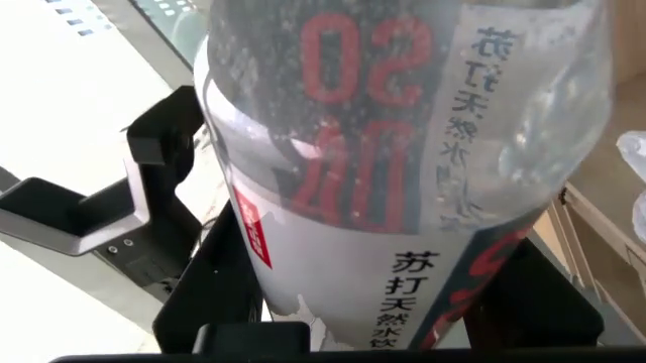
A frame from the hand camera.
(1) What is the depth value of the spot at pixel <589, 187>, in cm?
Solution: 59.6
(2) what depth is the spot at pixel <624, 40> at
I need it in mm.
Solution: 660
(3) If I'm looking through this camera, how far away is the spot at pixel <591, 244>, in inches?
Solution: 34.9
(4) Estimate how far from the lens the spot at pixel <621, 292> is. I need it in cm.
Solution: 90.7
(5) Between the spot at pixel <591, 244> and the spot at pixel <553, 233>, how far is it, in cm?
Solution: 9.0
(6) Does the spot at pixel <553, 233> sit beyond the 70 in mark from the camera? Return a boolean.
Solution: false
